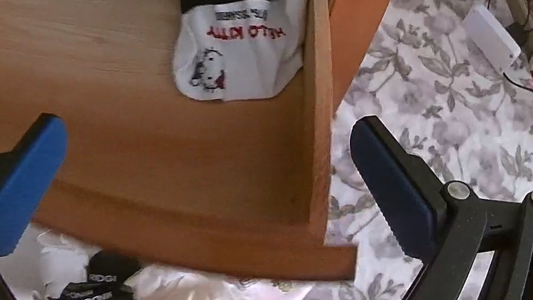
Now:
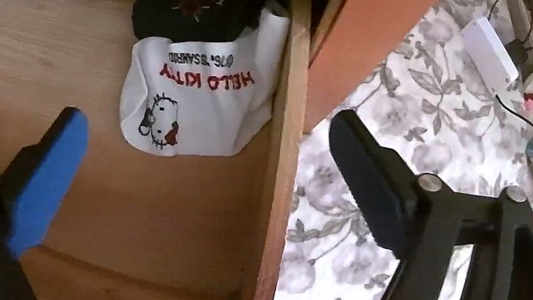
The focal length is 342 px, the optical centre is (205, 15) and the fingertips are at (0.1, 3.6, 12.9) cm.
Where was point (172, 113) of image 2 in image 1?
[220, 63]
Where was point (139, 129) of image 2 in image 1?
[191, 81]
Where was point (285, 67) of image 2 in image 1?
[310, 20]
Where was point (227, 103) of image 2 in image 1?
[266, 49]
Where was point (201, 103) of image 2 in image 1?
[244, 52]
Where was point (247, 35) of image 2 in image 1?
[277, 1]
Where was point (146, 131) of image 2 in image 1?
[197, 82]
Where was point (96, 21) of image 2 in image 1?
[146, 5]
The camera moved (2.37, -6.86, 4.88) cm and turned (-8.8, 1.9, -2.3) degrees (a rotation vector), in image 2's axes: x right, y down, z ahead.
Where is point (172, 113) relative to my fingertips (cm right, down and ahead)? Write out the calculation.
In image 1: (220, 63)
Lens distortion: small
Without the rotation = (220, 63) rotated by (8.8, -1.9, 2.3) degrees = (208, 10)
Disparity in y = 10 - 113 = -103 px
Pixels from centre = 10 - 15 = -5 px
Depth = (focal length * move down - pixels from centre * move ahead) / disparity = (342 * (-6.86) - (-5) * 4.88) / (-103) = (-2346.12 - (-24.4)) / (-103) = -2321.72 / (-103) = 22.5 cm
Right of the camera ~ -2.2 cm
Down from the camera ~ 6.7 cm
From the fingertips = (right, down, depth) - fingertips = (-2.2, 6.7, 22.5) - (0.1, 3.6, 12.9) = (-2.3, 3.1, 9.6) cm
If I closed now, would that point be between the fingertips? no
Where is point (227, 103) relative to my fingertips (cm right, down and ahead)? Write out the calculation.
In image 1: (266, 49)
Lens distortion: small
Without the rotation = (266, 49) rotated by (8.8, -1.9, 2.3) degrees = (254, -2)
Disparity in y = -2 - 103 = -105 px
Pixels from centre = -2 - 15 = -17 px
Depth = (focal length * move down - pixels from centre * move ahead) / disparity = (342 * (-6.86) - (-17) * 4.88) / (-105) = (-2346.12 - (-82.96)) / (-105) = -2263.16 / (-105) = 21.6 cm
Right of the camera ~ 1.5 cm
Down from the camera ~ 5.7 cm
From the fingertips = (right, down, depth) - fingertips = (1.5, 5.7, 21.6) - (0.1, 3.6, 12.9) = (1.4, 2.1, 8.7) cm
If I closed now, would that point be between the fingertips? no
